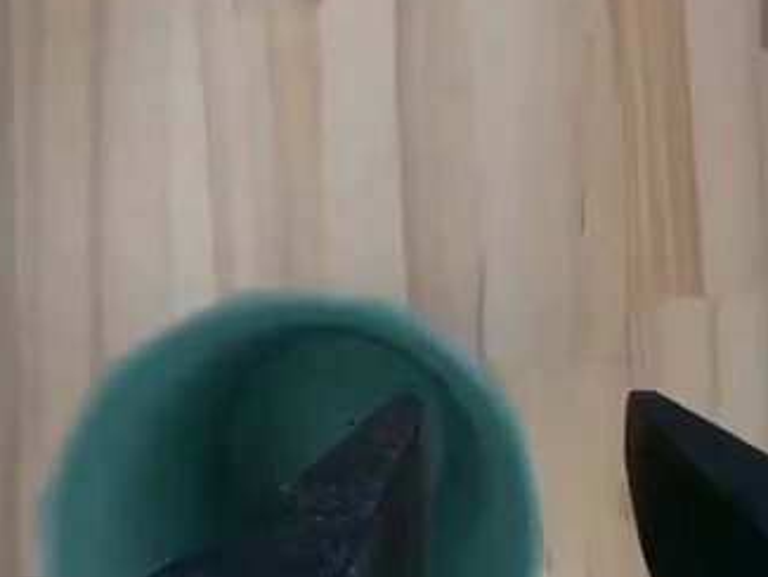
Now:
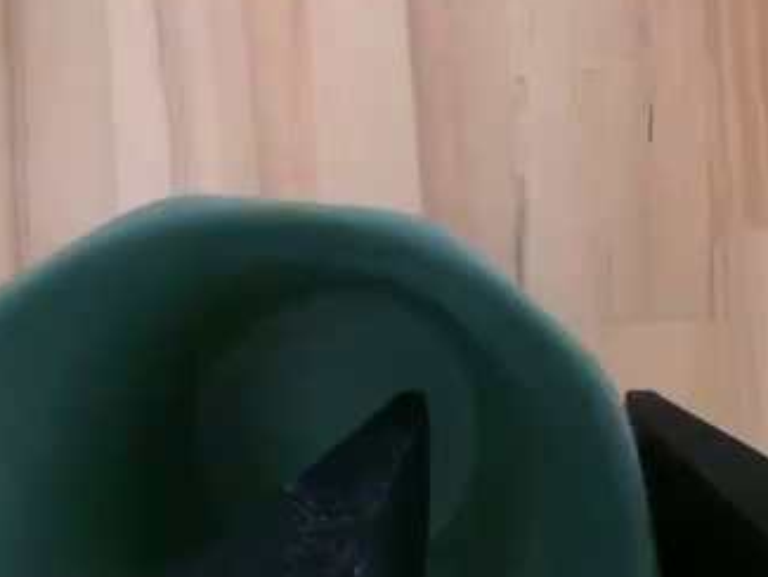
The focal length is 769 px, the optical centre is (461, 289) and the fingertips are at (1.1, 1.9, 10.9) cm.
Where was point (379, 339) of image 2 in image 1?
[372, 381]
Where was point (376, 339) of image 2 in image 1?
[370, 381]
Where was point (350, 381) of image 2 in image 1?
[350, 412]
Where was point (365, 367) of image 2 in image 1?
[361, 402]
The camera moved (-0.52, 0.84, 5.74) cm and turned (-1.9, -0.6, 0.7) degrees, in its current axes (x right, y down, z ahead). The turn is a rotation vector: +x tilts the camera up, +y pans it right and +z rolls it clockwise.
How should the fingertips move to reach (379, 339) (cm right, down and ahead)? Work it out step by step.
Match in image 1: (372, 381)
Lens distortion: small
Corrected for the turn = (372, 381) rotated by (1.9, 0.6, -0.7) degrees = (381, 356)
Disparity in y = 356 - 339 = 17 px
Pixels from centre = 356 - 289 = 67 px
Depth = (focal length * move down - pixels from centre * move ahead) / disparity = (769 * 0.84 - 67 * 5.74) / 17 = (645.96 - 384.58) / 17 = 261.38 / 17 = 15.4 cm
Right of the camera = (x - centre x) * depth / focal length = (379 - 461) * 15.4 / 769 = -1.6 cm
Down from the camera = (y - centre y) * depth / focal length = (339 - 289) * 15.4 / 769 = 1.0 cm
From the fingertips = (right, down, depth) - fingertips = (-1.6, 1.0, 15.4) - (1.1, 1.9, 10.9) = (-2.7, -0.9, 4.5) cm
Between the fingers? no
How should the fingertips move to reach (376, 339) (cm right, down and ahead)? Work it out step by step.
Match in image 1: (370, 381)
Lens distortion: small
Corrected for the turn = (370, 381) rotated by (1.9, 0.6, -0.7) degrees = (379, 356)
Disparity in y = 356 - 339 = 17 px
Pixels from centre = 356 - 289 = 67 px
Depth = (focal length * move down - pixels from centre * move ahead) / disparity = (769 * 0.84 - 67 * 5.74) / 17 = (645.96 - 384.58) / 17 = 261.38 / 17 = 15.4 cm
Right of the camera = (x - centre x) * depth / focal length = (376 - 461) * 15.4 / 769 = -1.7 cm
Down from the camera = (y - centre y) * depth / focal length = (339 - 289) * 15.4 / 769 = 1.0 cm
From the fingertips = (right, down, depth) - fingertips = (-1.7, 1.0, 15.4) - (1.1, 1.9, 10.9) = (-2.8, -0.9, 4.5) cm
Between the fingers? no
